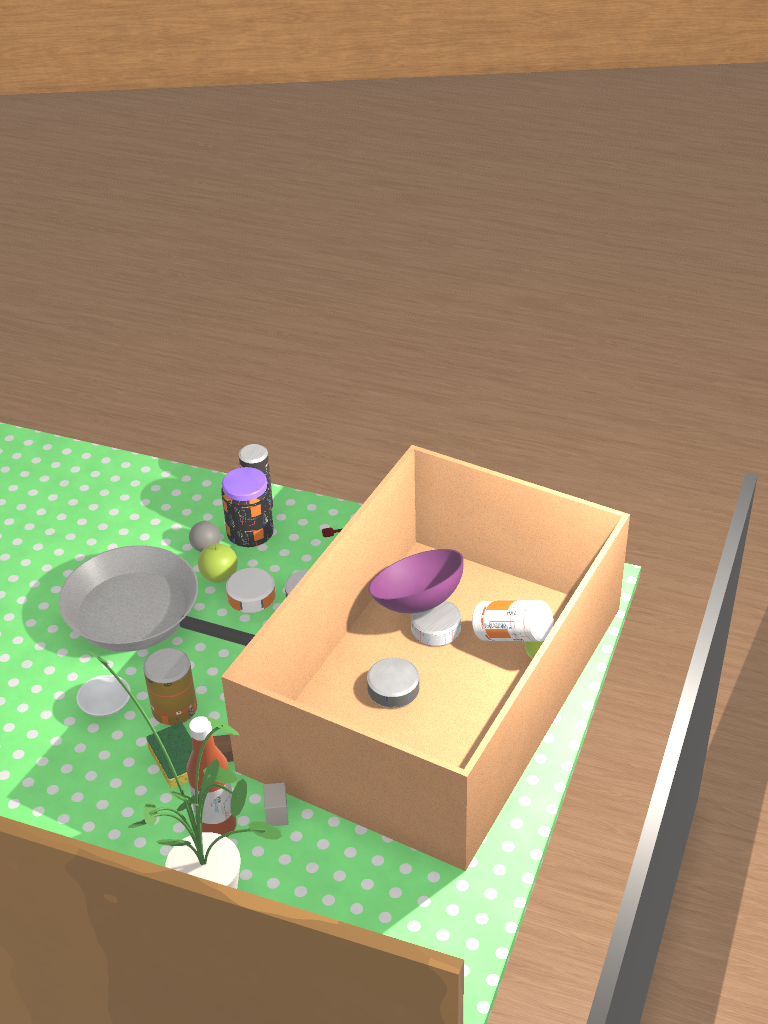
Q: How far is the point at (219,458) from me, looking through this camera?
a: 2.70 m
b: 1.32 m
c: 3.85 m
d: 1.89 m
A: c
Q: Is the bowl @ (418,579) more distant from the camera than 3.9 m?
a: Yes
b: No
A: b
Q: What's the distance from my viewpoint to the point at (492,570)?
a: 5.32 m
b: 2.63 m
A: b
